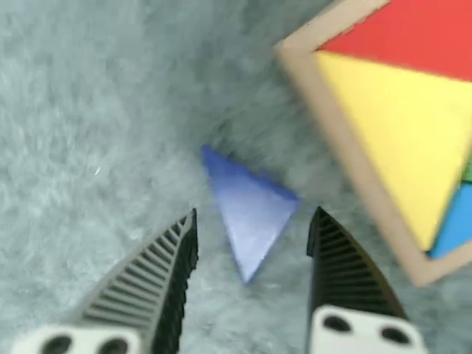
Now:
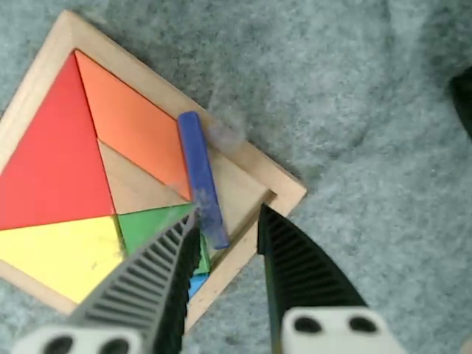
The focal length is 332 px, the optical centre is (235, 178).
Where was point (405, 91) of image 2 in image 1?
out of view
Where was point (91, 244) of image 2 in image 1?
[443, 117]
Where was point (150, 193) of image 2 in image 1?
out of view
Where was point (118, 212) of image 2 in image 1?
out of view
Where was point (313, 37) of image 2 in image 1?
out of view
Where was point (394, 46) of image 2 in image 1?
out of view
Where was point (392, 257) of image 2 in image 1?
out of view
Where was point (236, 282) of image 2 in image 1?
out of view
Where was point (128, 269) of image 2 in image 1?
on the gripper
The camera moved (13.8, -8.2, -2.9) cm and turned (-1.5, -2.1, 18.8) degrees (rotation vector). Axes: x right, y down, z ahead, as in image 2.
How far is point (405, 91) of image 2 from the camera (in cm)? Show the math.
In image 1: out of view, so can't triangulate
Estimated depth ≈ 14.3 cm
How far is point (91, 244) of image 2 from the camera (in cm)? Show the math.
In image 1: (443, 117)
Lens distortion: small
Without the rotation = (443, 117) rotated by (1.5, 2.1, -18.8) degrees = (428, 39)
Shift in x = 428 − 91 = 337 px
Pixels from centre = 428 − 235 = 193 px
Depth = (focal length × move right − pixels from centre × move ahead) / shift = (332 × 13.8 − 193 × (-2.9)) / 337 = (4581.6 − (-559.7)) / 337 = 5141.3 / 337 = 15.3 cm
